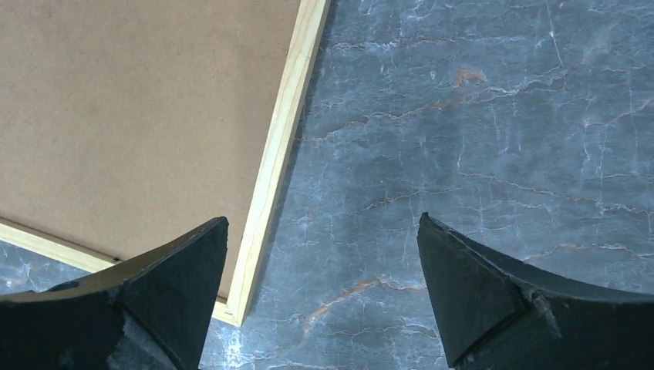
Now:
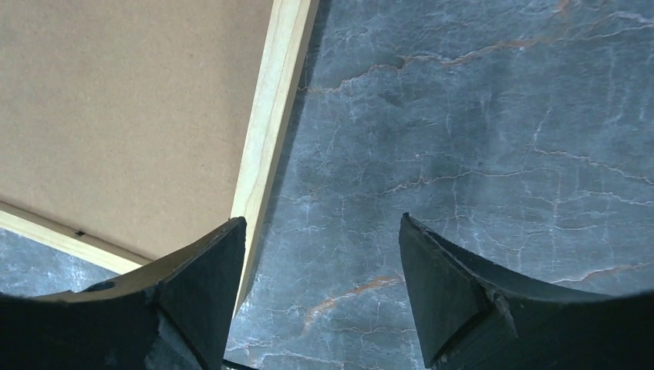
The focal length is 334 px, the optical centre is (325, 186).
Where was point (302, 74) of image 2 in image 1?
[300, 129]
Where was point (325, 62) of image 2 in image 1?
[315, 121]
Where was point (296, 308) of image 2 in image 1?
[297, 316]
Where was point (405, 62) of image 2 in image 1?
[368, 119]
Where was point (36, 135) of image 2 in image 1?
[98, 180]
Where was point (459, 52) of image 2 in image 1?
[401, 112]
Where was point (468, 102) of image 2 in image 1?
[411, 143]
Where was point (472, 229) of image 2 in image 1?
hidden
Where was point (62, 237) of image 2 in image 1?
[104, 263]
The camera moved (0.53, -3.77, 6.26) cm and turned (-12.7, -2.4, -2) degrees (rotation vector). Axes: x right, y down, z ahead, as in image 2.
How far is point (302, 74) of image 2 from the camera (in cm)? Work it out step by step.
In image 1: (300, 129)
Lens distortion: small
With the camera's turn undone = (300, 129) rotated by (12.7, 2.4, 2) degrees = (316, 48)
Parallax in y = 48 - 74 = -26 px
Pixels from centre = 48 - 186 = -138 px
Depth = (focal length · move down - pixels from centre · move ahead) / parallax = (334 · (-3.77) - (-138) · 6.26) / (-26) = (-1259.18 - (-863.88)) / (-26) = -395.3 / (-26) = 15.2 cm
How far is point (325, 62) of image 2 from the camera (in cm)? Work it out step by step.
In image 1: (315, 121)
Lens distortion: small
With the camera's turn undone = (315, 121) rotated by (12.7, 2.4, 2) degrees = (333, 39)
Parallax in y = 39 - 62 = -23 px
Pixels from centre = 39 - 186 = -147 px
Depth = (focal length · move down - pixels from centre · move ahead) / parallax = (334 · (-3.77) - (-147) · 6.26) / (-23) = (-1259.18 - (-920.22)) / (-23) = -338.96 / (-23) = 14.7 cm
